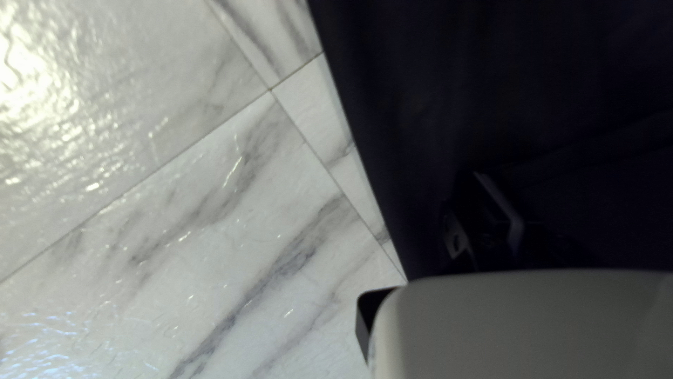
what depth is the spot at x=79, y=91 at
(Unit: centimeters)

13 cm.

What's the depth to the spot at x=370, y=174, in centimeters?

17 cm.

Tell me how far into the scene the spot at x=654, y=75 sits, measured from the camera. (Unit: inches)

7 in.

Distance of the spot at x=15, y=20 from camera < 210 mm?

Yes.

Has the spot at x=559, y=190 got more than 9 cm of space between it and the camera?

Yes.

